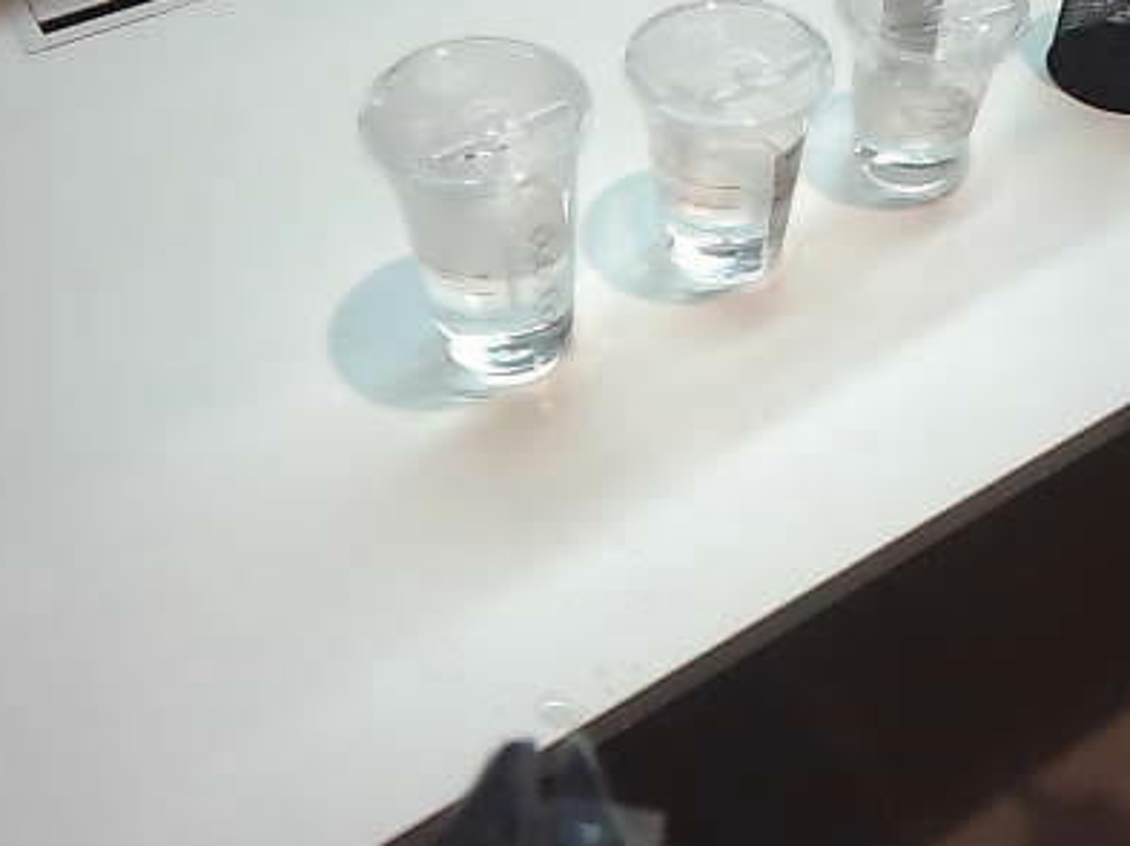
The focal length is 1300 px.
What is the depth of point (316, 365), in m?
0.635
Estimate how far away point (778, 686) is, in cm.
144.9
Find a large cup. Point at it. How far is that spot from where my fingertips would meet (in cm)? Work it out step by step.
Where the fingertips would meet: pixel (545, 794), depth ≈ 9.5 cm
Large cup: pixel (471, 124), depth ≈ 54.0 cm
Forward = object depth - fingertip depth = 54.0 - 9.5 = 44.5 cm
Right of the fingertips ≈ -7.4 cm
Down from the fingertips ≈ -9.9 cm
Straight-line distance = √(forward² + right² + down²) = √(44.5² + (-7.4)² + (-9.9)²) = 46.2 cm
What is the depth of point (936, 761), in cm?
139.4
